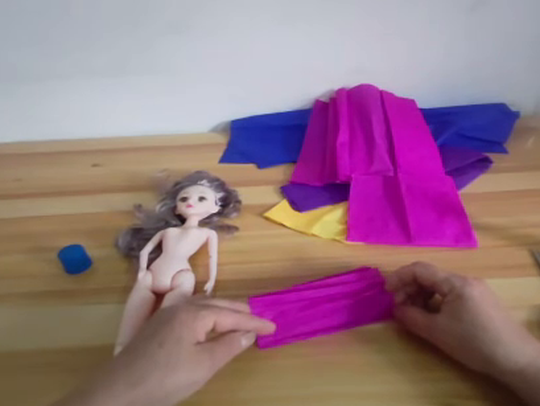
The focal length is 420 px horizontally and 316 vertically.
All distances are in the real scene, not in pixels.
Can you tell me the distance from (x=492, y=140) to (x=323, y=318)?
44.6 cm

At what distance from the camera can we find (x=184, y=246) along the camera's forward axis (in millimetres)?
485

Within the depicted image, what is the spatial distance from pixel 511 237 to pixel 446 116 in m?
0.28

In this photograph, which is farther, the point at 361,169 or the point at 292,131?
the point at 292,131

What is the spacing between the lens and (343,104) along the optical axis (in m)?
0.66

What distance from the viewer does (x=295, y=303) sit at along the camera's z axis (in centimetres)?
40.7

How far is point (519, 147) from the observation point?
2.043 feet

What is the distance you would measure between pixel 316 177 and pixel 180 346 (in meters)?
0.33

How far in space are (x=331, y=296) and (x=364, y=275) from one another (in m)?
0.05

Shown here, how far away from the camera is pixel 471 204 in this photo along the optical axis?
539mm

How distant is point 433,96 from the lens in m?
0.68

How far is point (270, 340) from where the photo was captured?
0.42m

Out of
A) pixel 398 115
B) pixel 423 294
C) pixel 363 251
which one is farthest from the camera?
pixel 398 115

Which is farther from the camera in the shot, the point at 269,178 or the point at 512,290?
the point at 269,178

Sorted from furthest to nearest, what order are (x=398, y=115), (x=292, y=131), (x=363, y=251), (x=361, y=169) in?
(x=292, y=131) → (x=398, y=115) → (x=361, y=169) → (x=363, y=251)

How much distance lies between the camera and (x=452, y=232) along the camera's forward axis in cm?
48.7

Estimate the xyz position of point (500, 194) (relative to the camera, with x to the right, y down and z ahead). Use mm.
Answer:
(306, -16, 549)

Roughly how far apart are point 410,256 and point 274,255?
14.8 cm

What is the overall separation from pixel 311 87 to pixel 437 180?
1.017 feet

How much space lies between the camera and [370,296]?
0.42 meters

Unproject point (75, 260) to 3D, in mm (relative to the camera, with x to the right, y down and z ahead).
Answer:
(-207, 74, 502)

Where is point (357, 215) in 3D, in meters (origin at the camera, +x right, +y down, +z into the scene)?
(0.108, 0.016, 0.523)

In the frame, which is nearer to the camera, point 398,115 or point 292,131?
point 398,115
